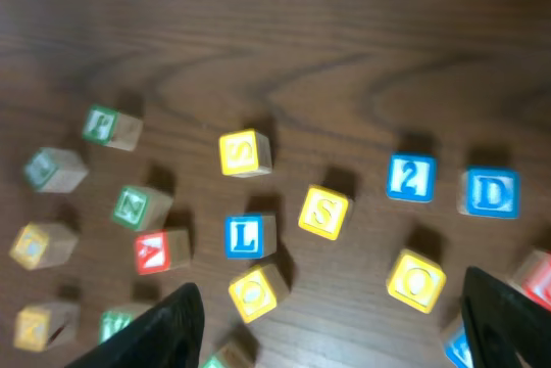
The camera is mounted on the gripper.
Panning which way, left or right, would bring the yellow cube at pixel x=417, y=276 through the centre of the view before it exits? Right
To blur out the yellow cube at pixel x=417, y=276 for privacy, which half of the image should I blur, left or right? Right
